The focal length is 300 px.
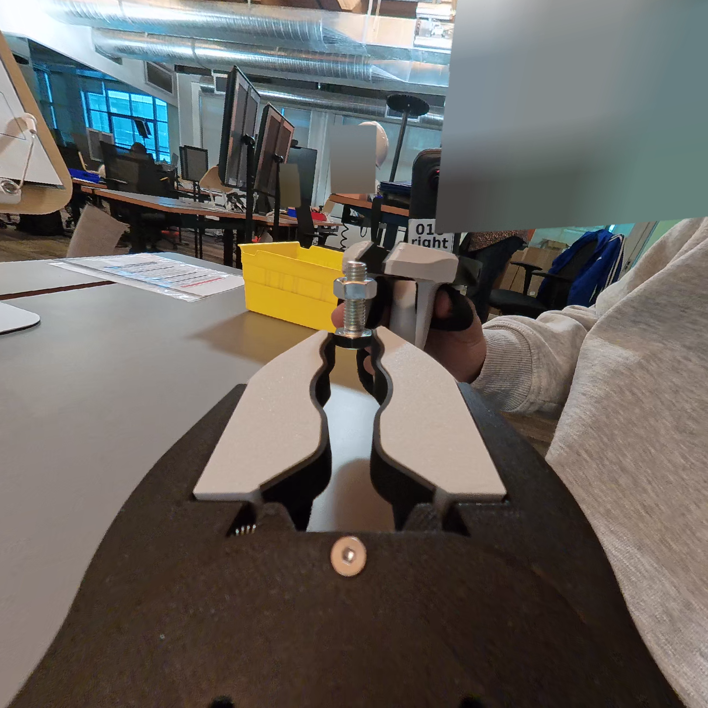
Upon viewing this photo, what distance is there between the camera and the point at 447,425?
0.260 feet

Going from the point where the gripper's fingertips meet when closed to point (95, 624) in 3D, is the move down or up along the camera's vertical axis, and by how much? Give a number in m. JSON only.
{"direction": "down", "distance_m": 0.051}

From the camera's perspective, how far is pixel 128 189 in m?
2.830

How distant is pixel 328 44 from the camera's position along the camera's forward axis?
3958 millimetres

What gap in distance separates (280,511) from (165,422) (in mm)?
227

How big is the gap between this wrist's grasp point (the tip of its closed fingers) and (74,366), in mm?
297

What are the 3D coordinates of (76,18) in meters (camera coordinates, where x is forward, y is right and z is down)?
(4.509, -4.207, -5.097)

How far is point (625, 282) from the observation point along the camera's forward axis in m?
0.315

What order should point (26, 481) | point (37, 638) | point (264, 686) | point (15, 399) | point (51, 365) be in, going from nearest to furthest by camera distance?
1. point (264, 686)
2. point (37, 638)
3. point (26, 481)
4. point (15, 399)
5. point (51, 365)

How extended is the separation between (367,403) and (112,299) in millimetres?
410

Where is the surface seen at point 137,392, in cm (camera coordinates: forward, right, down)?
(26.5, -19.3, 3.4)

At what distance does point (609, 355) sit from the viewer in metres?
0.233

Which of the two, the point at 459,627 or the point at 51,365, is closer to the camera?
the point at 459,627

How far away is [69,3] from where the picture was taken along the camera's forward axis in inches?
171.37

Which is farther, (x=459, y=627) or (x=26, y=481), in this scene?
(x=26, y=481)

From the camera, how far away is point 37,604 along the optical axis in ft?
0.425

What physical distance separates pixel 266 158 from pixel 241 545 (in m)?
1.551

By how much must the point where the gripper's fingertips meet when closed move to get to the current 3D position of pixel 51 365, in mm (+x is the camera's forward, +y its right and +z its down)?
(132, -280, 20)

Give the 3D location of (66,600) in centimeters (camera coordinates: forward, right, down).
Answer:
(13.2, -12.8, 11.0)

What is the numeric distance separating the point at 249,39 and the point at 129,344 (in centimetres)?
599.2

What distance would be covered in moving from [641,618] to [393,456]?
196 mm

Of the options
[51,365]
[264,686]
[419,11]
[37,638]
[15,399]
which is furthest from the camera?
[419,11]

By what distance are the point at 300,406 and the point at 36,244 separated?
4682mm

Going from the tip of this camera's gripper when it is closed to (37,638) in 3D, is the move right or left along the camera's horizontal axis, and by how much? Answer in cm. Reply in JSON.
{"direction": "left", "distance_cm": 12.7}

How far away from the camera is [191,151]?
9.838 feet

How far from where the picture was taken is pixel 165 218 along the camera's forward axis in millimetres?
2195

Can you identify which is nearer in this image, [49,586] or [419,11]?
[49,586]
